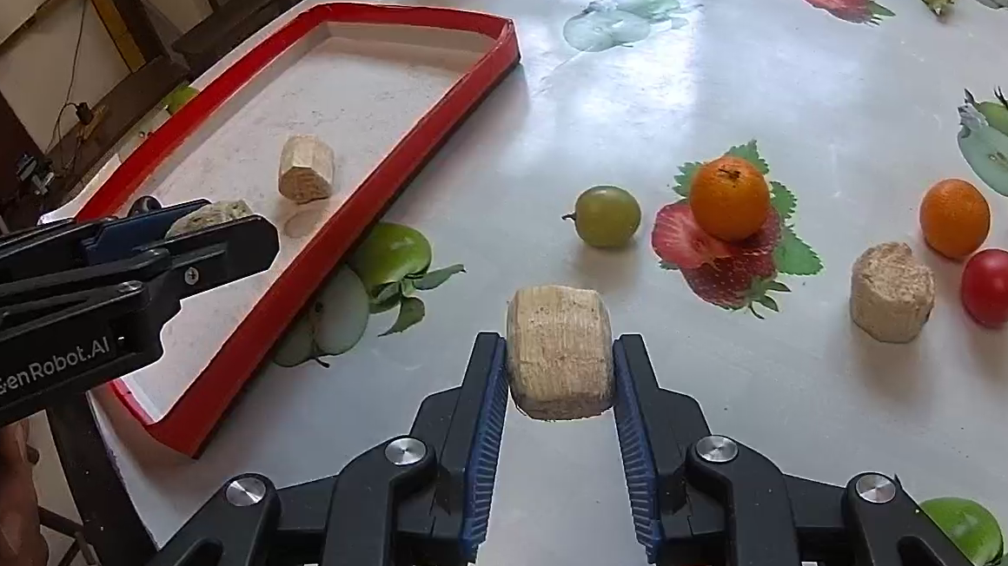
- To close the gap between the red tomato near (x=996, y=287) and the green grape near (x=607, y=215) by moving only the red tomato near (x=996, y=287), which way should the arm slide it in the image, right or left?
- left
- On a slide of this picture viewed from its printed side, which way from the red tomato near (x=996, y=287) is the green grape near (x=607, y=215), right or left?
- left
